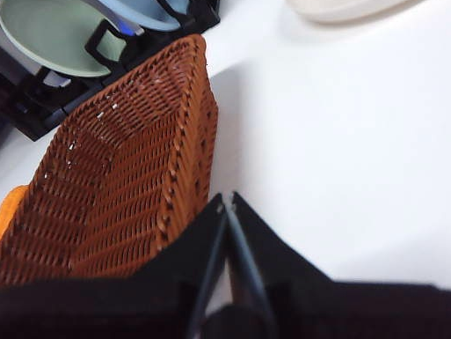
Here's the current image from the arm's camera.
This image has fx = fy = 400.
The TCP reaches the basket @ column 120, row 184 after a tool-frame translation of 10.5 cm left, 12.1 cm down and 23.6 cm forward.
